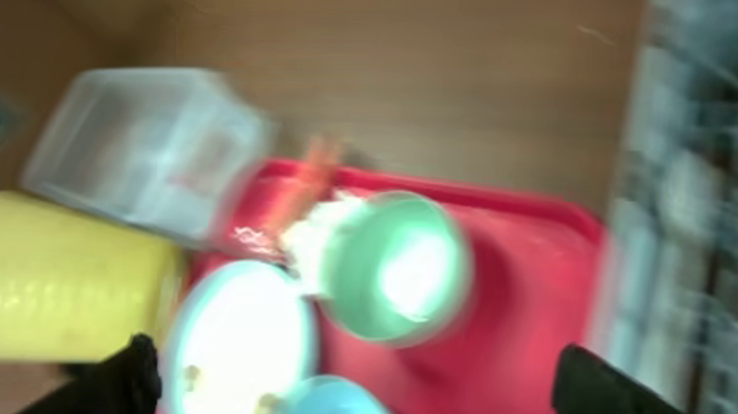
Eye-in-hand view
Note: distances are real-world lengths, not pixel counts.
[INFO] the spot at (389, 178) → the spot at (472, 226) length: 0.09 meters
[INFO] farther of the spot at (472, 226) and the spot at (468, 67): the spot at (468, 67)
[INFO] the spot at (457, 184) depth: 0.43 meters
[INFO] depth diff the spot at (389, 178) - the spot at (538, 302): 0.10 meters
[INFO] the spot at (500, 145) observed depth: 0.44 meters
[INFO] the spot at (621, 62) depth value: 0.41 meters
